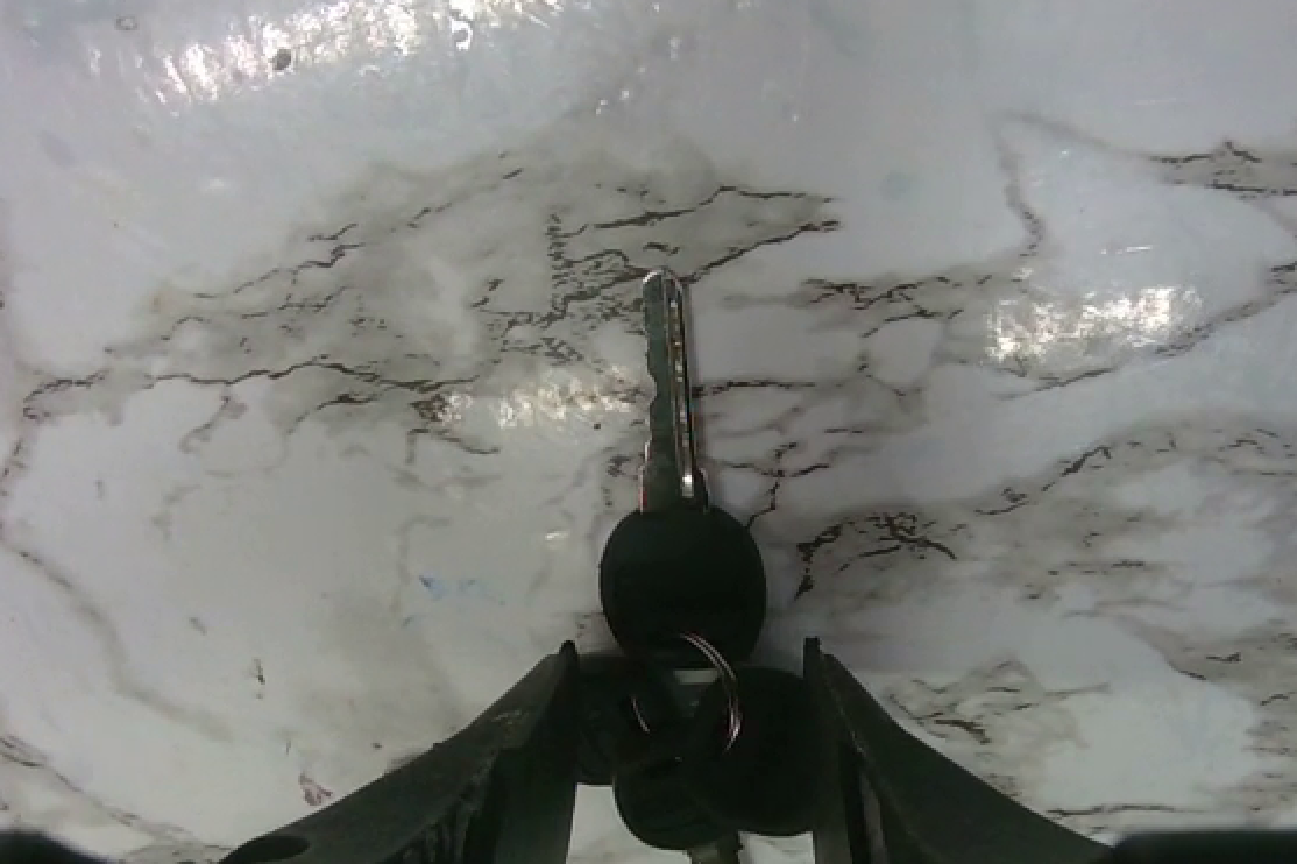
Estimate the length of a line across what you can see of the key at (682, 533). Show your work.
Actual span ≈ 6.0 cm
Edges: (682, 287), (682, 667)
Span in the image = 667 - 287 = 380 px
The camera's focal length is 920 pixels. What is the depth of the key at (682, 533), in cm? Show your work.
Depth = focal length · actual span / span in the image = 920 · 6.0 / 380 = 14.5 cm
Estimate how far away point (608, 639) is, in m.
0.160
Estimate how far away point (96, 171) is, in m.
0.129
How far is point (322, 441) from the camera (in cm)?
14.7
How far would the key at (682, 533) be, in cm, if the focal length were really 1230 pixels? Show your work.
Depth = focal length · actual span / span in the image = 1230 · 6.0 / 380 = 19.4 cm
